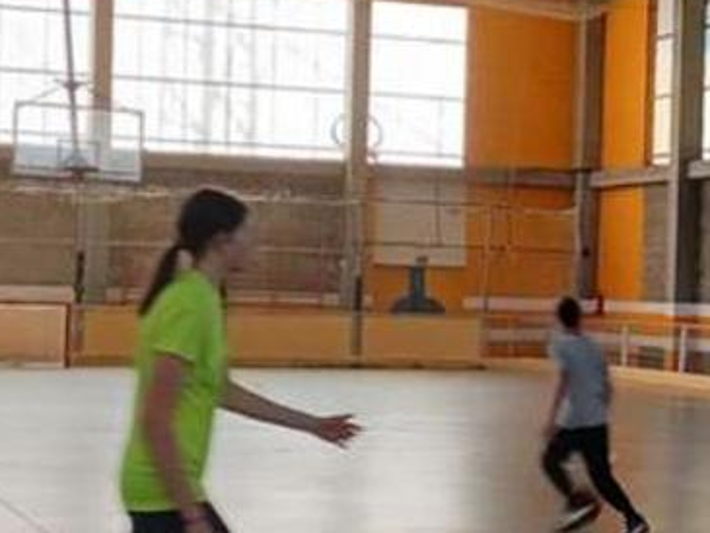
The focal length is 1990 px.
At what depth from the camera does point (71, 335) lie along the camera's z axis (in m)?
39.8

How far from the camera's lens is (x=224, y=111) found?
42.5 m

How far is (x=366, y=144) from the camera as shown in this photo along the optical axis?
142ft

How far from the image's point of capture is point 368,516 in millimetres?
14025

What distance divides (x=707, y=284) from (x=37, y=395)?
615 inches

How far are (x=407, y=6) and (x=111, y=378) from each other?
1260 cm

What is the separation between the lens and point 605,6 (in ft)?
145

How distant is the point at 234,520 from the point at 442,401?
50.7 feet

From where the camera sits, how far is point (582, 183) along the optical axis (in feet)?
147

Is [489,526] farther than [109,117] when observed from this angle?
No

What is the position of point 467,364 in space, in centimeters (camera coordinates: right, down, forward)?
(238, 208, 4234)

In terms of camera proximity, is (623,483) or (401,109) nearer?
(623,483)

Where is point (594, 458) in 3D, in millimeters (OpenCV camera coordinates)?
(1528, 1234, 12744)

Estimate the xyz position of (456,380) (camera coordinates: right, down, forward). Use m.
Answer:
(1.86, 2.10, 36.98)

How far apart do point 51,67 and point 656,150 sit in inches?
488

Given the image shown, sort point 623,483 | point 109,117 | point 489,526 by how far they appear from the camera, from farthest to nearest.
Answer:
point 109,117
point 623,483
point 489,526

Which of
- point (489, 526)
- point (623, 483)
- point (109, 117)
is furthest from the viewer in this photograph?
point (109, 117)

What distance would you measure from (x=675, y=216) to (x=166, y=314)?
34.7 metres

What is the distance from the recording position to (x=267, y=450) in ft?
64.8

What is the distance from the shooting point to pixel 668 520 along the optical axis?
13943 millimetres

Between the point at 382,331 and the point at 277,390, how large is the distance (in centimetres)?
976

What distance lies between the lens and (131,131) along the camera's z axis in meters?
41.4
